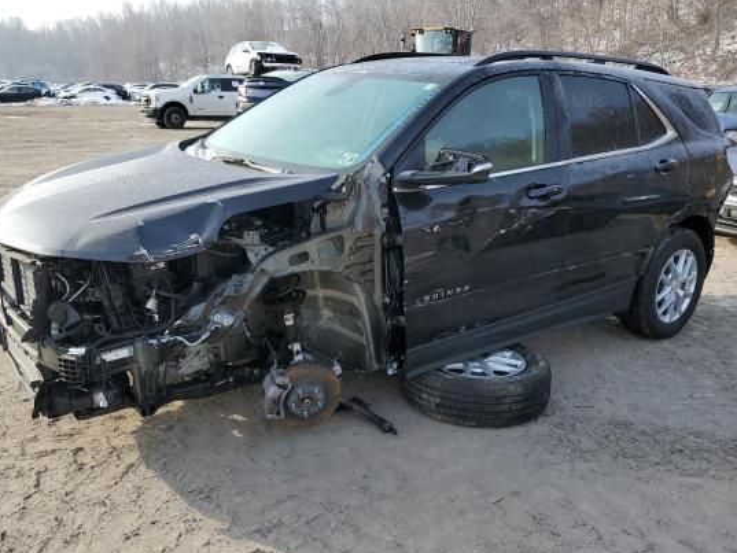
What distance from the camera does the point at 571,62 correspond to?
439 cm

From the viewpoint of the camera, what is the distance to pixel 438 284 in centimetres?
364

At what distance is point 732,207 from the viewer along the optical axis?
7.89m

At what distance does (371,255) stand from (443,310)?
0.55 m

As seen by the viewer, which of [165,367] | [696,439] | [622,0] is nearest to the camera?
[165,367]

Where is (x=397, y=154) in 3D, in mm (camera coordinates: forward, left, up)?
(3470, -143, 606)

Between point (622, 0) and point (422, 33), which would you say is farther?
point (622, 0)

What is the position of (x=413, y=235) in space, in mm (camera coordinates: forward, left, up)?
(3477, -224, 204)

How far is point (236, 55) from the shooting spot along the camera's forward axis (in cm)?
3588

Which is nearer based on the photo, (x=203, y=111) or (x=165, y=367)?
(x=165, y=367)

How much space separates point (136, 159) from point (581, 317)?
292 cm

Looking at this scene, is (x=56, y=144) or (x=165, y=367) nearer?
(x=165, y=367)

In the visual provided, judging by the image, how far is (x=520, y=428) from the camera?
3797mm

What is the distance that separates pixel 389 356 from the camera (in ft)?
11.9

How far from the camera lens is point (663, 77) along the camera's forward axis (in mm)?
5048

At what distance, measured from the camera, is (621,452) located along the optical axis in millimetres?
3595

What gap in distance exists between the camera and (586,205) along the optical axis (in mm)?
4206

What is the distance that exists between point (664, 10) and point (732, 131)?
134 ft

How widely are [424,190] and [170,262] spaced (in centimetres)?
128

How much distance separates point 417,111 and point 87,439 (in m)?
2.38

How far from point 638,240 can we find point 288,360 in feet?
8.45

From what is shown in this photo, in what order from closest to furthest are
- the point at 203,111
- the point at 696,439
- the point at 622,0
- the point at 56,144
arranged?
the point at 696,439 < the point at 56,144 < the point at 203,111 < the point at 622,0

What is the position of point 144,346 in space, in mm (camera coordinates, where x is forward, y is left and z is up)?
(3023, 967, -302)
